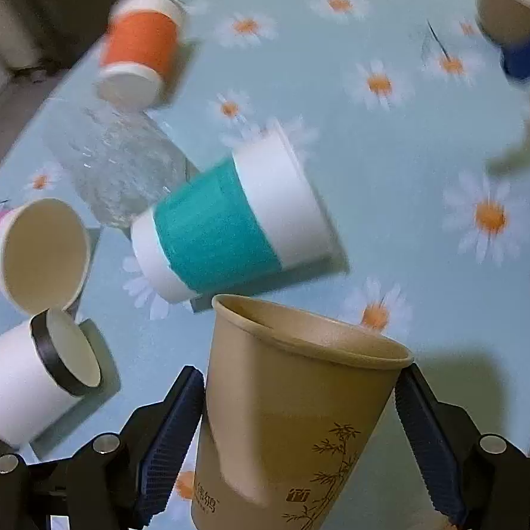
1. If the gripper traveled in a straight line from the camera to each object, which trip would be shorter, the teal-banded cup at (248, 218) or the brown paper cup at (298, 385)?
The brown paper cup.
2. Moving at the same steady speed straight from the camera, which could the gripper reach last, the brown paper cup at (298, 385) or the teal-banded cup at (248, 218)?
The teal-banded cup.
